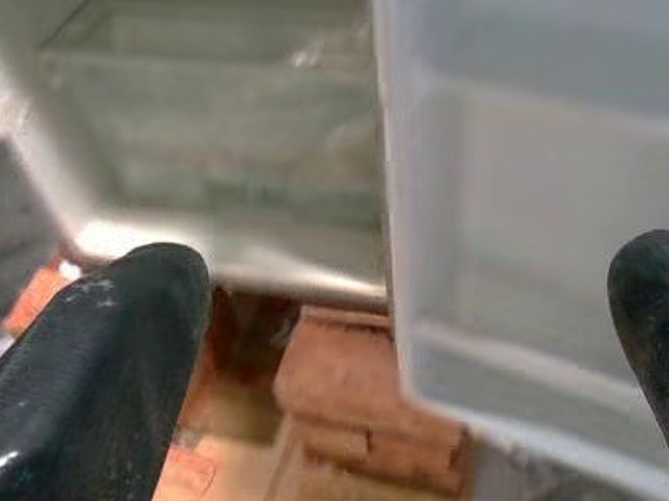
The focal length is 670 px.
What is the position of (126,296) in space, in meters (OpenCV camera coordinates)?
(-0.023, 0.005, 0.075)

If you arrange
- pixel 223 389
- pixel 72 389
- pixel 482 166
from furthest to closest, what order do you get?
pixel 223 389, pixel 482 166, pixel 72 389

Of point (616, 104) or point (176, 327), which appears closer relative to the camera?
point (176, 327)

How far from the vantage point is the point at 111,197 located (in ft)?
2.726

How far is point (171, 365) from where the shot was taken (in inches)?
3.36

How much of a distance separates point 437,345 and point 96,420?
45.3 cm

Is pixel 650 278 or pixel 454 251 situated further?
pixel 454 251

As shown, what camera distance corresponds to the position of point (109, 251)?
807 millimetres

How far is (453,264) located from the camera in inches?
17.62

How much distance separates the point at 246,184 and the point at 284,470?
367mm

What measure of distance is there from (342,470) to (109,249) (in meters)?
0.396

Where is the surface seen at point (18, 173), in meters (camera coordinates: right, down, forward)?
(-0.334, -0.082, 0.717)

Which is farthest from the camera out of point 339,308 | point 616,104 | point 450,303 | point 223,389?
point 223,389

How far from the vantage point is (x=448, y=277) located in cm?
45.7

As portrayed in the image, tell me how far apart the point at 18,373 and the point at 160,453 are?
0.084ft

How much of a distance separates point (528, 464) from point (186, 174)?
1.809 ft

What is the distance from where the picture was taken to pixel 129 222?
2.724 ft

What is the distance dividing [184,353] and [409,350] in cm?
44.1

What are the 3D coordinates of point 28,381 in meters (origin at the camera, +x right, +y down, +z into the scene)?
(-0.028, 0.012, 0.063)

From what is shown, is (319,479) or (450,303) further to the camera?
(319,479)

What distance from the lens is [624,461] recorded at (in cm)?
49.7

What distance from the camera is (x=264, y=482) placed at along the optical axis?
84.5 centimetres

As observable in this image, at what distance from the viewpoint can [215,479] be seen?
857 millimetres
